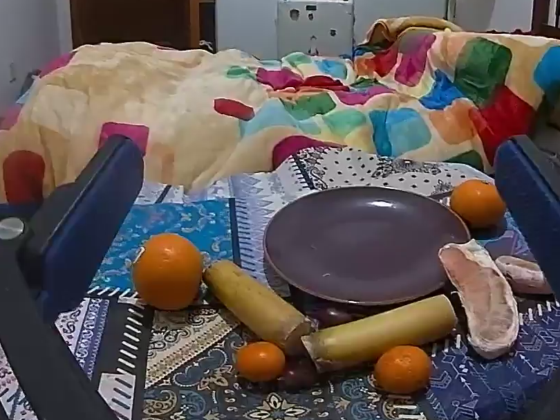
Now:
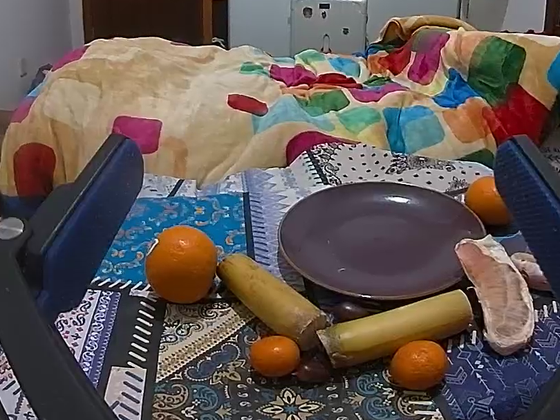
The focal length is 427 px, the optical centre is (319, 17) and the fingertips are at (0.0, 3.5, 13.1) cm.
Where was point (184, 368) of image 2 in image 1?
[172, 374]
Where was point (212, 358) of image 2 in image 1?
[199, 363]
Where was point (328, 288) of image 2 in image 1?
[313, 294]
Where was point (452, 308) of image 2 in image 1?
[436, 313]
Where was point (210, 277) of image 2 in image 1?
[196, 284]
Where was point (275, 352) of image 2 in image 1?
[261, 358]
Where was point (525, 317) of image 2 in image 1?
[509, 320]
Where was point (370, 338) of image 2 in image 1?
[355, 343]
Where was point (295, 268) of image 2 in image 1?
[280, 273]
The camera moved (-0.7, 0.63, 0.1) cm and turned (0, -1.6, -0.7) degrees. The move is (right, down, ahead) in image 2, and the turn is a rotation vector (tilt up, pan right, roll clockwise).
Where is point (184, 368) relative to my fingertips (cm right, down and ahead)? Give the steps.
Same point in image 1: (172, 374)
Lens distortion: too large to triangulate
Depth by eye ≈ 20.5 cm
Right of the camera ≈ -9.2 cm
Down from the camera ≈ 24.0 cm
Offset = (right, down, depth) − fingertips = (-9.2, 24.0, 20.5) − (0.0, 3.5, 13.1) = (-9.2, 20.5, 7.4) cm
If I closed now, would that point be between the fingertips? no
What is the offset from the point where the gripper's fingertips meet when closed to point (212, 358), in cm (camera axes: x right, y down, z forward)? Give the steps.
Same point in image 1: (199, 363)
Lens distortion: too large to triangulate
Depth by eye ≈ 22.0 cm
Right of the camera ≈ -7.5 cm
Down from the camera ≈ 23.9 cm
Offset = (right, down, depth) − fingertips = (-7.5, 23.9, 22.0) − (0.0, 3.5, 13.1) = (-7.5, 20.4, 8.9) cm
If I closed now, would that point be between the fingertips? no
